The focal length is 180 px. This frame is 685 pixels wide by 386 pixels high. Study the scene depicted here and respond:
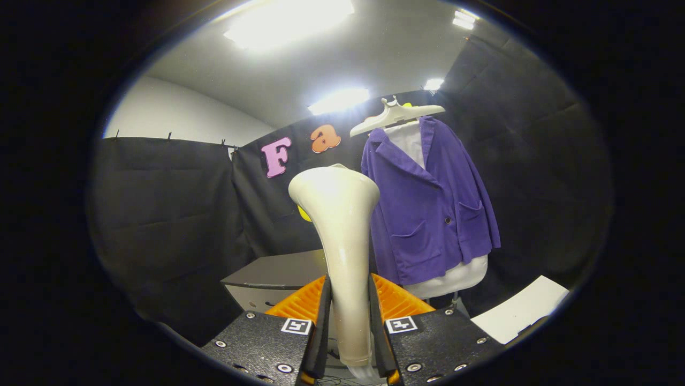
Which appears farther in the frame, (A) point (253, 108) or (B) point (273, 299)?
(A) point (253, 108)

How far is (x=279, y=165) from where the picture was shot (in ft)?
3.96

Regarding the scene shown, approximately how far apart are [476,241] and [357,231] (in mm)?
531

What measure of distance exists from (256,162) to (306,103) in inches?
78.43

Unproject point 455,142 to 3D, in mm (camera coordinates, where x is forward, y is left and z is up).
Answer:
(475, -359, 220)

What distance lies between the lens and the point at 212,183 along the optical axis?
3.352 ft

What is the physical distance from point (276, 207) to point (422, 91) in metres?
1.68

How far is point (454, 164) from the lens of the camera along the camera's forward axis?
48.1 cm

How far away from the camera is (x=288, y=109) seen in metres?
2.46

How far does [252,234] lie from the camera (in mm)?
1174

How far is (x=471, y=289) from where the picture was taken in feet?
2.94

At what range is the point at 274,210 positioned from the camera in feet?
3.94

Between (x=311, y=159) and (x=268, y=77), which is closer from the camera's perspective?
(x=311, y=159)

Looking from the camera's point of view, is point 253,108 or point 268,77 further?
point 253,108

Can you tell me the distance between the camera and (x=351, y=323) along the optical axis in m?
0.10

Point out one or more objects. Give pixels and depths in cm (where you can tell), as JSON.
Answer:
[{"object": "white hanger", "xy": [393, 115]}, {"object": "cream garment steamer", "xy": [342, 214], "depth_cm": 14.6}, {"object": "purple jacket", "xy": [428, 214], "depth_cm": 51.2}, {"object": "white shirt", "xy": [409, 142], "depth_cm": 53.9}]

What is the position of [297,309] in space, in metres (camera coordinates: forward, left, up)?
(0.084, 0.031, -0.076)

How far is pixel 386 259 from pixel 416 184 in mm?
303
